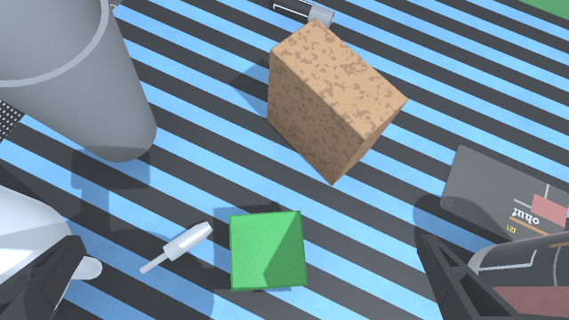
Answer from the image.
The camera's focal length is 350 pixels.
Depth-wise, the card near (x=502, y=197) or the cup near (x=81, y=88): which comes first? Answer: It looks like the cup is nearer.
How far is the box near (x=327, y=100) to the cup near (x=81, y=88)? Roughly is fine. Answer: It's about 111 millimeters.
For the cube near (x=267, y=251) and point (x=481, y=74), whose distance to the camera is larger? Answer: Looks like point (x=481, y=74).
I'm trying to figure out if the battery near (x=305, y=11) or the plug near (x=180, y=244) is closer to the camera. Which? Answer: Going with the plug.
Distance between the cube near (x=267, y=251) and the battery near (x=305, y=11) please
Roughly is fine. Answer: Looks like 195 millimeters.
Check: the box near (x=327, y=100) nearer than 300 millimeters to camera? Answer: Yes.
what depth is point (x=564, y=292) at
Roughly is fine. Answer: Approximately 152 millimeters.
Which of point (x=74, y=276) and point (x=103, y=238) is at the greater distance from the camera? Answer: Point (x=103, y=238) is the farther one.
